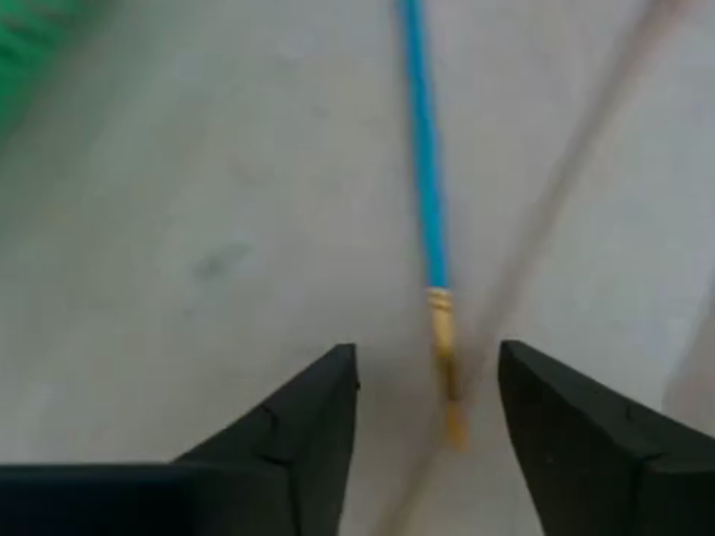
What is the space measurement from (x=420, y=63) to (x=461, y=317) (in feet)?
0.23

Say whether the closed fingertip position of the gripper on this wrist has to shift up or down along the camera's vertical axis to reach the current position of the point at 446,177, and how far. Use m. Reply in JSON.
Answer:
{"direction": "up", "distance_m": 0.044}

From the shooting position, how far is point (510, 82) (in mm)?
129

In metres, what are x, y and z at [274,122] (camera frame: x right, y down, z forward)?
(-0.022, -0.038, 0.129)

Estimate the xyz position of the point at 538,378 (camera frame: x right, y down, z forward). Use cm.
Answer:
(3.1, 1.9, 8.2)

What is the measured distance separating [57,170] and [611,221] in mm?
145

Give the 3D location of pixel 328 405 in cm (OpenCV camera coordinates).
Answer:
(-0.4, 2.1, 7.5)

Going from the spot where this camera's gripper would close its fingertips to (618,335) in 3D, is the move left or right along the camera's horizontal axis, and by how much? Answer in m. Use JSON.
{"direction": "right", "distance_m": 0.051}

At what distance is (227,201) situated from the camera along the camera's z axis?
126mm

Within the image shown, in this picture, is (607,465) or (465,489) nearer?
(607,465)

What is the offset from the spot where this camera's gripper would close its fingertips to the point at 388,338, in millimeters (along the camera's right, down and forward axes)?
(-7, -3, 11)

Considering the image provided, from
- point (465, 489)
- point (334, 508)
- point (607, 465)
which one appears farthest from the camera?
point (465, 489)

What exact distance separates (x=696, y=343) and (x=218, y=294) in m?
0.12

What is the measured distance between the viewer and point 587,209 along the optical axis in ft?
0.41

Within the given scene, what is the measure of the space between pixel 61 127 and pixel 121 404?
74mm

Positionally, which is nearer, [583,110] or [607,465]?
[607,465]

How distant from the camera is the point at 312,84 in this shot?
0.13 m

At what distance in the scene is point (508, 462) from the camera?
0.12m

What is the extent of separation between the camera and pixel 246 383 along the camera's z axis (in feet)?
0.39

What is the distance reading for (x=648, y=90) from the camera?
0.419ft

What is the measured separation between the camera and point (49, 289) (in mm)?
124

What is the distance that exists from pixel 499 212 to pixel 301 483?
3.42 inches

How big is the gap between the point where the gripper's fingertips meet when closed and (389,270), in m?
0.03

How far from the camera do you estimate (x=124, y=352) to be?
0.12 meters

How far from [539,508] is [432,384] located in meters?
0.04

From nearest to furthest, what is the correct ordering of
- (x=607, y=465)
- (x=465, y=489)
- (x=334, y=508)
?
(x=607, y=465)
(x=334, y=508)
(x=465, y=489)

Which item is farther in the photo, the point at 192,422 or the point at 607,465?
the point at 192,422
